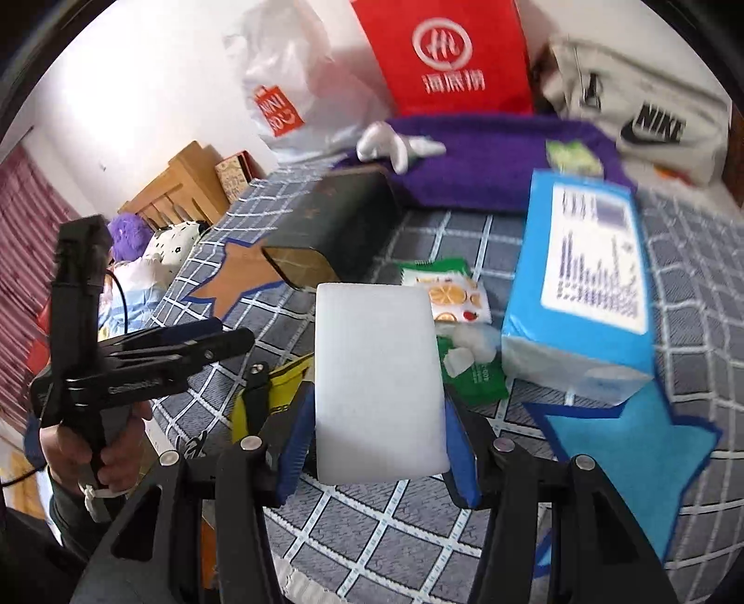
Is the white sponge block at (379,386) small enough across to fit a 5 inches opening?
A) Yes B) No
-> A) Yes
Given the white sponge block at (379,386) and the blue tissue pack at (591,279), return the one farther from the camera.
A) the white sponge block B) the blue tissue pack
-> B) the blue tissue pack
